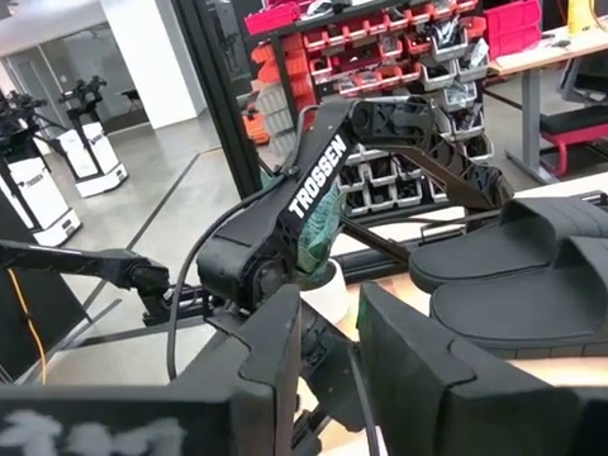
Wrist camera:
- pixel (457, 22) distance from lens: 199 centimetres
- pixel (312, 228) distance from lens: 59 centimetres
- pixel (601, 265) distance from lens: 32 centimetres
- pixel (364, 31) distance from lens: 203 centimetres
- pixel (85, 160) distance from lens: 444 centimetres
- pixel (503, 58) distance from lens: 214 centimetres
